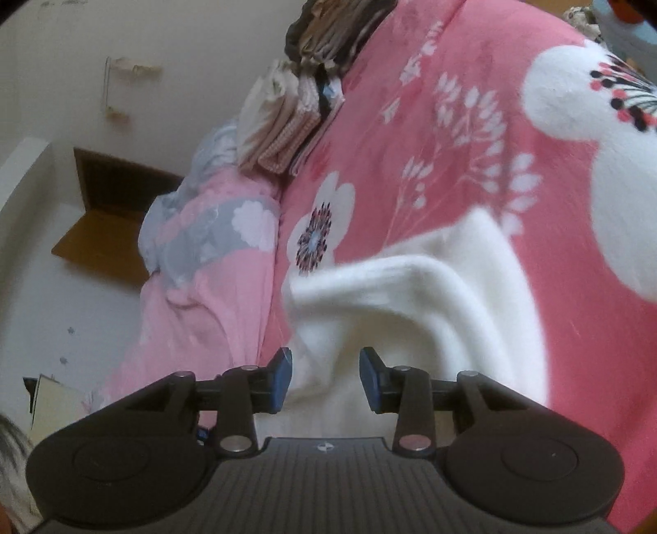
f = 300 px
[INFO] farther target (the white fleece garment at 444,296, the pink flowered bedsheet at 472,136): pink flowered bedsheet
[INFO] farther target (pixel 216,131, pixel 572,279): pixel 216,131
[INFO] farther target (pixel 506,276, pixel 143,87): pixel 143,87
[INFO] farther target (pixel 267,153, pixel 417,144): pixel 267,153
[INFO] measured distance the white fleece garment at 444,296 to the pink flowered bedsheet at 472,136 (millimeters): 145
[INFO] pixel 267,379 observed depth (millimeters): 94
